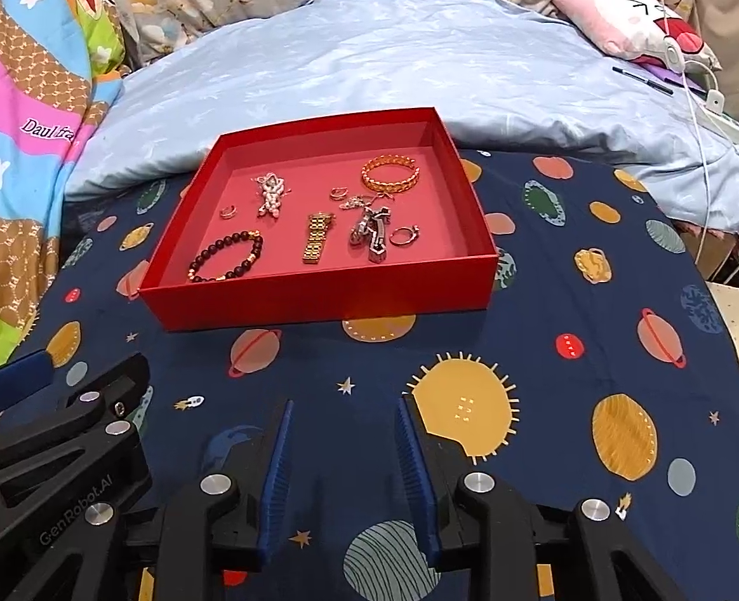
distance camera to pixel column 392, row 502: 7.4 inches.
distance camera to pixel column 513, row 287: 10.8 inches.
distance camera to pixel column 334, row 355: 9.8 inches.
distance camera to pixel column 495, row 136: 15.9 inches.
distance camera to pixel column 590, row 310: 10.0 inches.
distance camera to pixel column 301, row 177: 15.5 inches.
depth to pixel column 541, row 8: 32.1 inches.
